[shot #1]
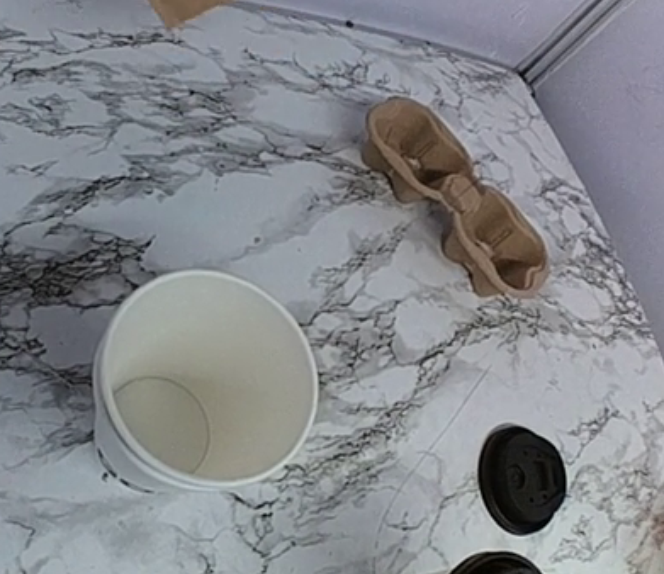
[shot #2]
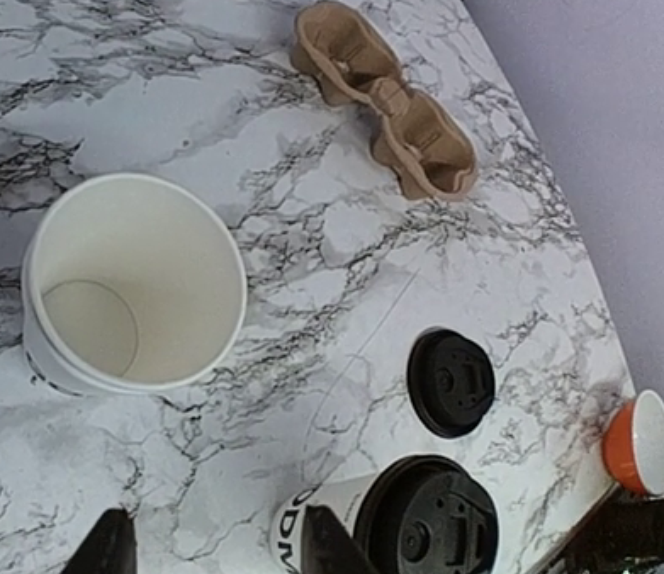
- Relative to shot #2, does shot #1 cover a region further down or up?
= up
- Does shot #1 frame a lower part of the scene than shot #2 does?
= no
